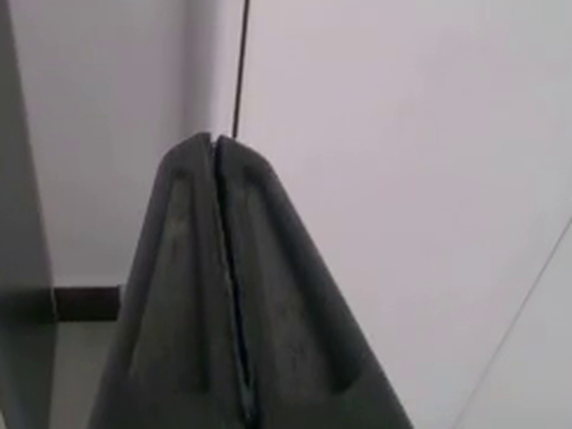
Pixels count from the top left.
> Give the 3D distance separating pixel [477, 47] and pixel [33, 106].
about 45.6 centimeters
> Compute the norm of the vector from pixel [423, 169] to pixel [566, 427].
about 43.9 centimeters
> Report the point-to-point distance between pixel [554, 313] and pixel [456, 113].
about 26.0 centimeters
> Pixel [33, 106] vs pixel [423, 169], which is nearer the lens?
pixel [423, 169]
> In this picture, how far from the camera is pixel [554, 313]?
about 68.1 centimeters
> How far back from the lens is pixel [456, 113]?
about 49.8 centimeters
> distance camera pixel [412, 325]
about 66.5 centimeters
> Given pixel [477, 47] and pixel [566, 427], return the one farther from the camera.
pixel [566, 427]
